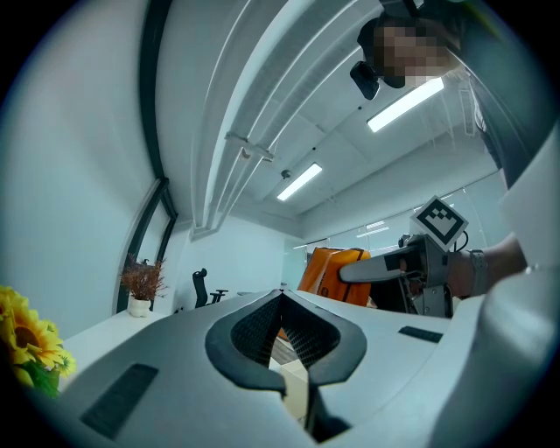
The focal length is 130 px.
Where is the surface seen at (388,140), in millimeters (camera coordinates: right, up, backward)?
(2127, 1652, -1912)

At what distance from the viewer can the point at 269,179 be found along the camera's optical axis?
10.740 ft

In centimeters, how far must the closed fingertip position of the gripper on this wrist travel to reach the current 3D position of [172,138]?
119.4

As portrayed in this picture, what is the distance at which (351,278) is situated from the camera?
0.520 ft

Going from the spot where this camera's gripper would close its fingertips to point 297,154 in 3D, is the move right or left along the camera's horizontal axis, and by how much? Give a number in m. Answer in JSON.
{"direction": "right", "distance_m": 0.357}

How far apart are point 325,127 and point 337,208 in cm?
232.3

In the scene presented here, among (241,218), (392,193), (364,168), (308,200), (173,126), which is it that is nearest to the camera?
(173,126)

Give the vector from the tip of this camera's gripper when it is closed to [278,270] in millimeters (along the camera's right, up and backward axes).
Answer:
(-50, -1306, -3587)

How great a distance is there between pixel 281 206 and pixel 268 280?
2.474 m

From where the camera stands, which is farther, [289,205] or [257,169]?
[289,205]

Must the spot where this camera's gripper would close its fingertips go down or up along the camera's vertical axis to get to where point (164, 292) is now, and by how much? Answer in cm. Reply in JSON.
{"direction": "down", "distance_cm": 91.9}

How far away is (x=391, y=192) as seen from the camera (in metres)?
2.429

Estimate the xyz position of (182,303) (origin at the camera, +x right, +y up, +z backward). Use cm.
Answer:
(-204.3, -166.2, -214.5)

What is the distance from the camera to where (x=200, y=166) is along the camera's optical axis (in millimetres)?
1280

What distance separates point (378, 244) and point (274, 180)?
2866 mm

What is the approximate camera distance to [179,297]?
2.168 m

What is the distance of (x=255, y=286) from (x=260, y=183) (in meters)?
2.726

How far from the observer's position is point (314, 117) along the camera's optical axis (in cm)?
178.0

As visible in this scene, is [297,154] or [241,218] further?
[241,218]

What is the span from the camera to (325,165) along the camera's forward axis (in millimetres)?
2802

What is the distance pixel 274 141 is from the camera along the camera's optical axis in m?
0.958

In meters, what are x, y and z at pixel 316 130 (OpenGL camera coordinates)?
(0.600, 1.549, -1.886)

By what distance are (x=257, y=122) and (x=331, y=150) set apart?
5.031ft

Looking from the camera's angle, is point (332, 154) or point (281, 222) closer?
point (332, 154)

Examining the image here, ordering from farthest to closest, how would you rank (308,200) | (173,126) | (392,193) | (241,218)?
(308,200) → (241,218) → (392,193) → (173,126)

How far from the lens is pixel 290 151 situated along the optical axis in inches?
97.89

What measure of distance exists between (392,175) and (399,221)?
3.726 ft
